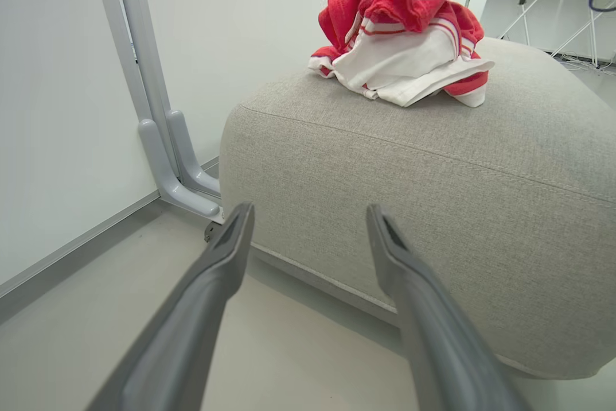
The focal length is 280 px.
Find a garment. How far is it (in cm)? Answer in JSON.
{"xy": [400, 55], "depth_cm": 29.1}
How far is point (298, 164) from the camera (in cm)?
33.1
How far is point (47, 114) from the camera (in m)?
0.396
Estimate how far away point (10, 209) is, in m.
0.388
